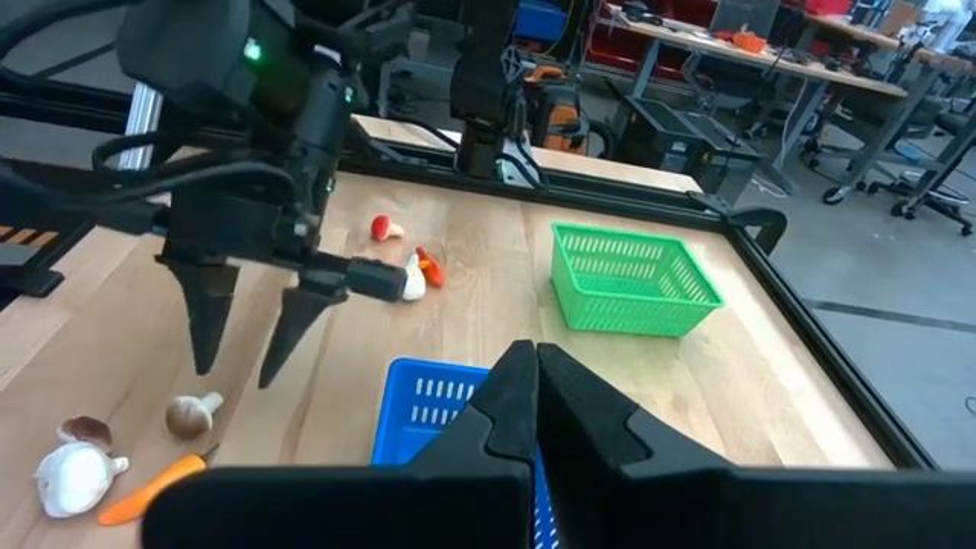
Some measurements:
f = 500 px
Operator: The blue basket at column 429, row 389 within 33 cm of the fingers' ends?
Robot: yep
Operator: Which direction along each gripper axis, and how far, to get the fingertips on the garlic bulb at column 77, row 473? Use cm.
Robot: left 22.8, down 13.1, forward 11.0
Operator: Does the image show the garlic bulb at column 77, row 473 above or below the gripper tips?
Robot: below
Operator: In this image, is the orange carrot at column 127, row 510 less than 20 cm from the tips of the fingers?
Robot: nope
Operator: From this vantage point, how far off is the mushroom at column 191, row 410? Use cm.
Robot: 31.0
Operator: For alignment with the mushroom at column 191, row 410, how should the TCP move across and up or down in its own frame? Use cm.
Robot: left 19.9, down 13.1
